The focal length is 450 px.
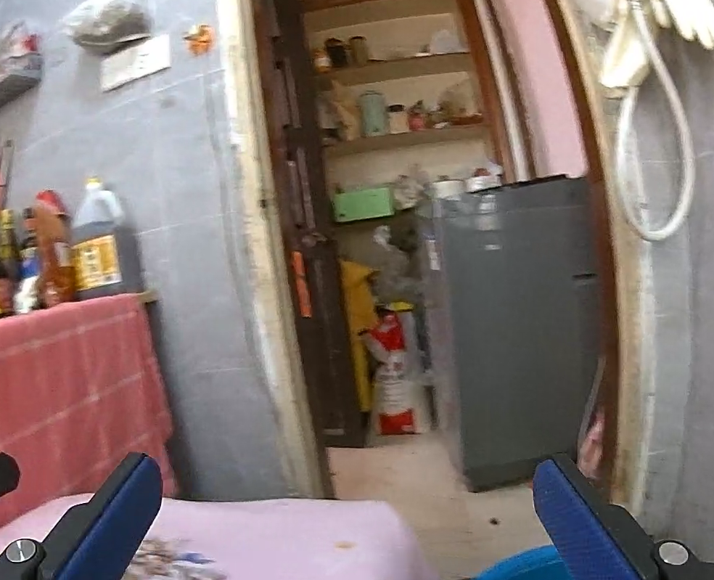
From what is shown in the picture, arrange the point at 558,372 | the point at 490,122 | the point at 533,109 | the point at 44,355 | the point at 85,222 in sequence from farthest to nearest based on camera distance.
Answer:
the point at 490,122
the point at 533,109
the point at 558,372
the point at 85,222
the point at 44,355

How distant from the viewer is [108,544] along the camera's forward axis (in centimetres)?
7.0

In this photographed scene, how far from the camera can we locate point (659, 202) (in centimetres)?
70.0

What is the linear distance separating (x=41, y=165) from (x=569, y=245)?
1.35 meters

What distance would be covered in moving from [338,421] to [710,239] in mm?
1381

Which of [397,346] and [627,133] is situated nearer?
[627,133]

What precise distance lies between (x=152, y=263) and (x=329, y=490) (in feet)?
2.07

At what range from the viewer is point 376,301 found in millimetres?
1828

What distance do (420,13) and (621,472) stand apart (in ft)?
7.21

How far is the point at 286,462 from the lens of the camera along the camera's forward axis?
838mm

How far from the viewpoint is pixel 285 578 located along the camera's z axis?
0.958ft

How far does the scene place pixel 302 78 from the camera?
1.60m

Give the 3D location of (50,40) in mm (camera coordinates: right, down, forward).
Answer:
(-763, -659, 803)

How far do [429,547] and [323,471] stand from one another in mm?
363

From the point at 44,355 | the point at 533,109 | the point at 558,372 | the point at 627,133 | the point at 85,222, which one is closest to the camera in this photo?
the point at 44,355

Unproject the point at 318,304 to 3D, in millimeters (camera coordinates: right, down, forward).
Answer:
(-140, 52, 1610)

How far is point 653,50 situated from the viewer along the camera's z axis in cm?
53.8

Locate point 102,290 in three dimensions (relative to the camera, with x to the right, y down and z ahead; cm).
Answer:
(-47.9, -0.7, 74.7)

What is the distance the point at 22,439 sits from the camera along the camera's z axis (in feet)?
1.40

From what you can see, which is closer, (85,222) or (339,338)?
(85,222)

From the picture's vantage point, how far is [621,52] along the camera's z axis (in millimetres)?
581

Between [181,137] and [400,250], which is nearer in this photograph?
[181,137]

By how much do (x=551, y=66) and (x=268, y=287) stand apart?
121.9 cm
